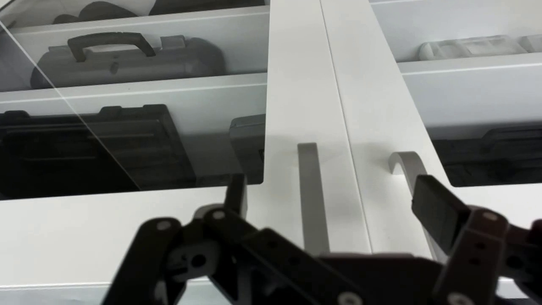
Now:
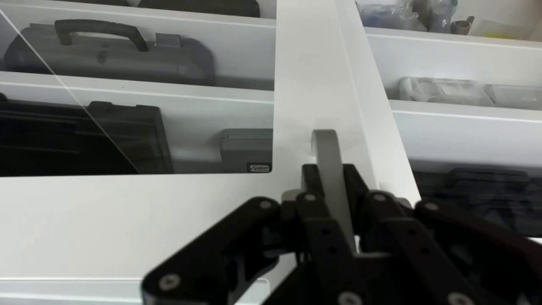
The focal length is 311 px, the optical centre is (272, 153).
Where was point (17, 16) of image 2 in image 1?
[37, 42]
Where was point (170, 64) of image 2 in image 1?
[176, 64]
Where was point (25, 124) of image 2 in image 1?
[45, 136]
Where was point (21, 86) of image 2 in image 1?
[38, 101]
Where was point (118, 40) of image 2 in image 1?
[128, 50]
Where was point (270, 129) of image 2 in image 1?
hidden
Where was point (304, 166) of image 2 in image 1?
moved
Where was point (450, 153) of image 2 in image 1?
[481, 113]
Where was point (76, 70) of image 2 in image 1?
[91, 84]
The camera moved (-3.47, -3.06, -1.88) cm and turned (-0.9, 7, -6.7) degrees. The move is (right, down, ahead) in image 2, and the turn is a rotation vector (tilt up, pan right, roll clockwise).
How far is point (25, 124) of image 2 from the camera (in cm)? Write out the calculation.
In image 1: (45, 136)
Lens distortion: small
Corrected for the turn = (45, 136) rotated by (0.9, -7, 6.7) degrees = (-15, 97)
Disparity in x = -15 - 25 = -40 px
Pixels from centre = -15 - 272 = -287 px
Depth = (focal length * move right - pixels from centre * move ahead) / disparity = (311 * (-3.47) - (-287) * (-1.88)) / (-40) = (-1079.17 - 539.56) / (-40) = -1618.73 / (-40) = 40.5 cm
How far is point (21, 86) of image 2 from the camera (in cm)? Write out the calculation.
In image 1: (38, 101)
Lens distortion: small
Corrected for the turn = (38, 101) rotated by (0.9, -7, 6.7) degrees = (-20, 58)
Disparity in x = -20 - 21 = -41 px
Pixels from centre = -20 - 272 = -292 px
Depth = (focal length * move right - pixels from centre * move ahead) / disparity = (311 * (-3.47) - (-292) * (-1.88)) / (-41) = (-1079.17 - 548.96) / (-41) = -1628.13 / (-41) = 39.7 cm
